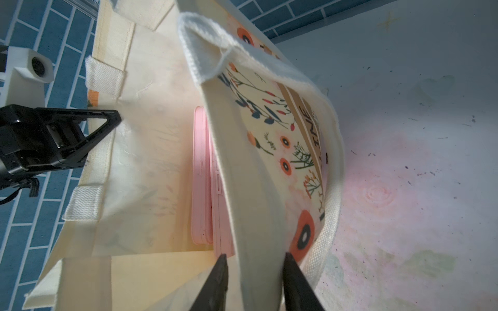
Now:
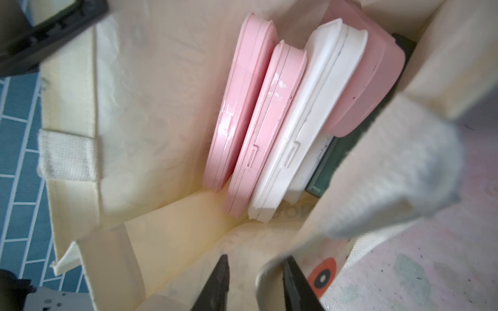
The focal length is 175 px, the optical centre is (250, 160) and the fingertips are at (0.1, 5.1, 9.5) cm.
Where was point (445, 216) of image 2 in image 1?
[347, 217]
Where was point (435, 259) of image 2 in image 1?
[344, 250]
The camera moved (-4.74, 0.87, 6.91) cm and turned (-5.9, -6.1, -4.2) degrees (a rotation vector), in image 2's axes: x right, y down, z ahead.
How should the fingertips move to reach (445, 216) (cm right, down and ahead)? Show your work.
In image 1: (347, 217)
Lens distortion: small
Corrected for the turn = (347, 217) rotated by (5.9, 6.1, 4.2) degrees = (365, 208)
Parallax in x = 365 - 445 = -80 px
Pixels from centre = 365 - 250 = 115 px
Depth = (focal length * move right - pixels from centre * move ahead) / parallax = (175 * (-4.74) - 115 * 6.91) / (-80) = (-829.5 - 794.65) / (-80) = -1624.15 / (-80) = 20.3 cm
Right of the camera ≈ 22.7 cm
Down from the camera ≈ 6.1 cm
Offset = (right, down, depth) - fingertips = (22.7, 6.1, 20.3) - (0.1, 5.1, 9.5) = (22.6, 1.0, 10.8) cm
Between the fingers? no
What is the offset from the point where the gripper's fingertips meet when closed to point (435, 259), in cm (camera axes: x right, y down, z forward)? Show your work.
In image 1: (344, 250)
Lens distortion: small
Corrected for the turn = (344, 250) rotated by (5.9, 6.1, 4.2) degrees = (358, 240)
Parallax in x = 358 - 435 = -77 px
Pixels from centre = 358 - 250 = 108 px
Depth = (focal length * move right - pixels from centre * move ahead) / parallax = (175 * (-4.74) - 108 * 6.91) / (-77) = (-829.5 - 746.28) / (-77) = -1575.78 / (-77) = 20.5 cm
Right of the camera ≈ 21.7 cm
Down from the camera ≈ 10.9 cm
Offset = (right, down, depth) - fingertips = (21.7, 10.9, 20.5) - (0.1, 5.1, 9.5) = (21.6, 5.8, 11.0) cm
Between the fingers? no
